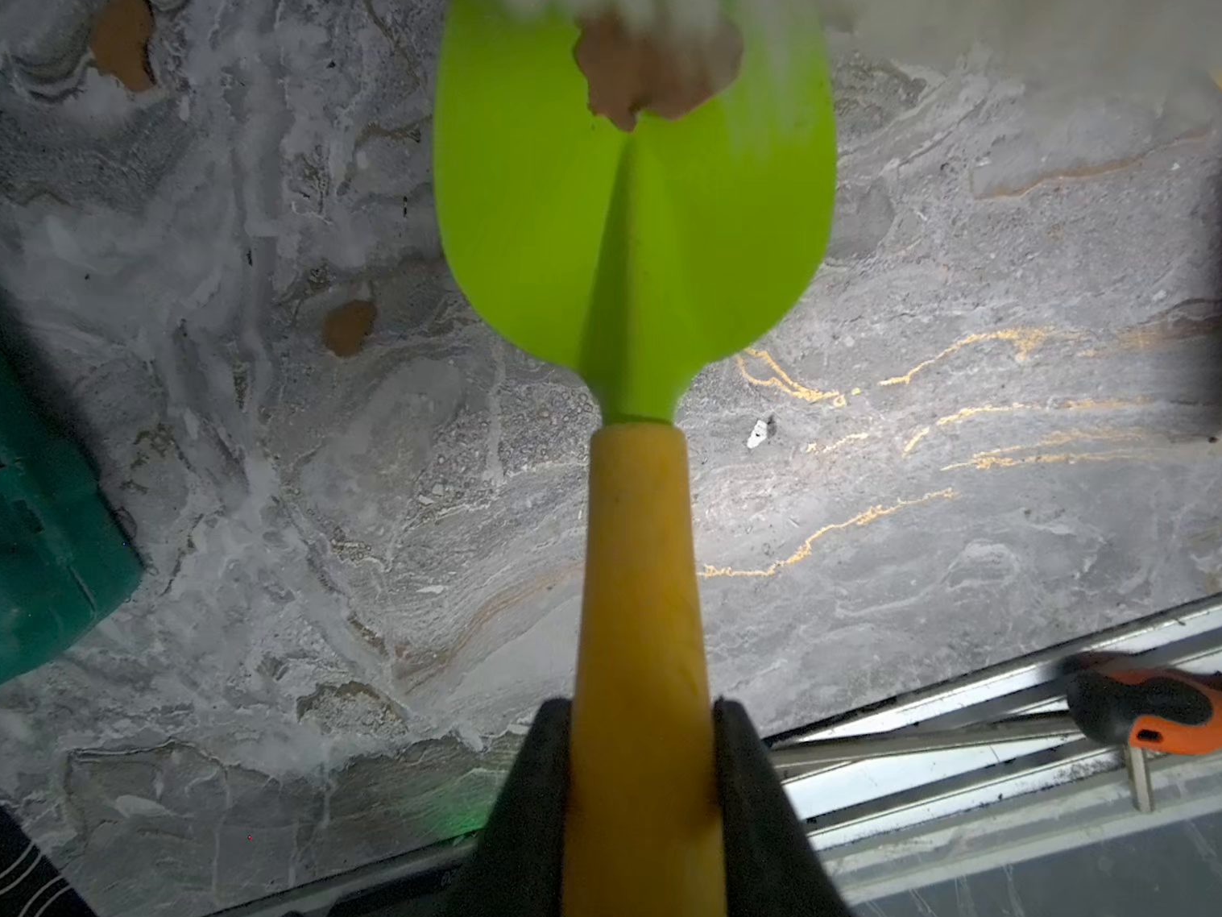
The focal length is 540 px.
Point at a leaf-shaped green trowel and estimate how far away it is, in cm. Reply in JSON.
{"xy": [635, 250], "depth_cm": 9.6}
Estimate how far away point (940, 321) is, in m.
0.185
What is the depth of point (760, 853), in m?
0.059
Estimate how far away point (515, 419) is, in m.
0.206
